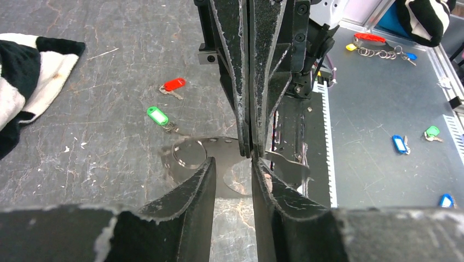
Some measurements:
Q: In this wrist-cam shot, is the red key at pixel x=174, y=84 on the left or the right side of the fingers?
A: The red key at pixel x=174, y=84? left.
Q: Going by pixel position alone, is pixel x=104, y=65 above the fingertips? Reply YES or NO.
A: YES.
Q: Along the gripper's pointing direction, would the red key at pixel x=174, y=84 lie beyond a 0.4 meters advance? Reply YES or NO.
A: NO
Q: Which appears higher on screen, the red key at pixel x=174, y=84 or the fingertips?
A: In the photo, the red key at pixel x=174, y=84 appears higher than the fingertips.
